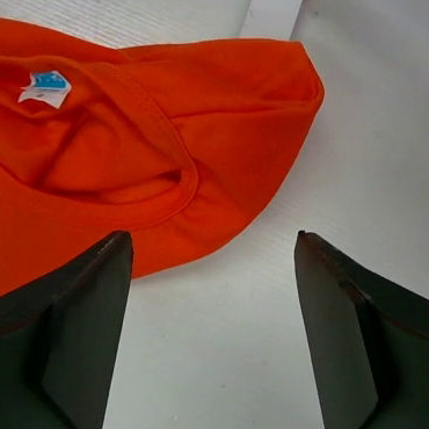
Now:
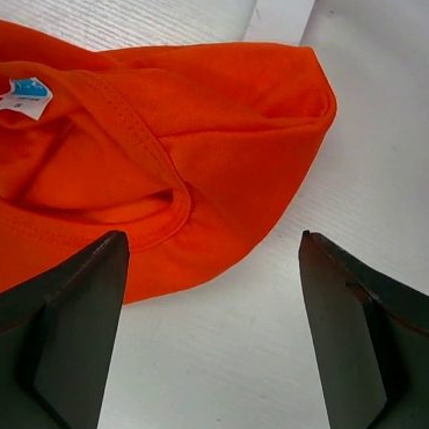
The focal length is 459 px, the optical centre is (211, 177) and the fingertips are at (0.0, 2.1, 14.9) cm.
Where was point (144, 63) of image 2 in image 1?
[153, 57]
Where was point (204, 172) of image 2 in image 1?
[211, 149]
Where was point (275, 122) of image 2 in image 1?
[272, 104]
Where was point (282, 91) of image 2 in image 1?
[276, 78]
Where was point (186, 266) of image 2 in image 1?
[193, 238]
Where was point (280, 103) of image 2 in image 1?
[275, 89]
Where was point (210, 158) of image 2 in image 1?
[216, 136]
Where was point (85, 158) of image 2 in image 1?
[100, 143]
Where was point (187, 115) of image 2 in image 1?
[195, 98]
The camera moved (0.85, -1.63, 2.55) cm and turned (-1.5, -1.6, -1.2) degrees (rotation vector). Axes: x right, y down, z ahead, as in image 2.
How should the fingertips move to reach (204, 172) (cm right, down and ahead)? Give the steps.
In image 1: (211, 149)
Lens distortion: small
With the camera's turn undone = (211, 149) rotated by (1.5, 1.6, 1.2) degrees = (225, 137)
Shift in y = 137 - 172 = -35 px
Pixels from centre = 137 - 177 = -40 px
Depth = (focal length * move down - pixels from centre * move ahead) / shift = (459 * (-1.63) - (-40) * 2.55) / (-35) = (-748.17 - (-102)) / (-35) = -646.17 / (-35) = 18.5 cm
Right of the camera = (x - centre x) * depth / focal length = (204 - 211) * 18.5 / 459 = -0.3 cm
Down from the camera = (y - centre y) * depth / focal length = (172 - 177) * 18.5 / 459 = -0.2 cm
From the fingertips = (right, down, depth) - fingertips = (-0.3, -0.2, 18.5) - (0.0, 2.1, 14.9) = (-0.3, -2.3, 3.6) cm
Between the fingers? no
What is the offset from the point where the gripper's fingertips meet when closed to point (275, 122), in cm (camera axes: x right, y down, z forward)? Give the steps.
In image 1: (272, 104)
Lens distortion: small
With the camera's turn undone = (272, 104) rotated by (1.5, 1.6, 1.2) degrees = (287, 93)
Shift in y = 93 - 122 = -29 px
Pixels from centre = 93 - 177 = -84 px
Depth = (focal length * move down - pixels from centre * move ahead) / shift = (459 * (-1.63) - (-84) * 2.55) / (-29) = (-748.17 - (-214.2)) / (-29) = -533.97 / (-29) = 18.4 cm
Right of the camera = (x - centre x) * depth / focal length = (275 - 211) * 18.4 / 459 = 2.6 cm
Down from the camera = (y - centre y) * depth / focal length = (122 - 177) * 18.4 / 459 = -2.2 cm
From the fingertips = (right, down, depth) - fingertips = (2.6, -2.2, 18.4) - (0.0, 2.1, 14.9) = (2.6, -4.3, 3.5) cm
Between the fingers? no
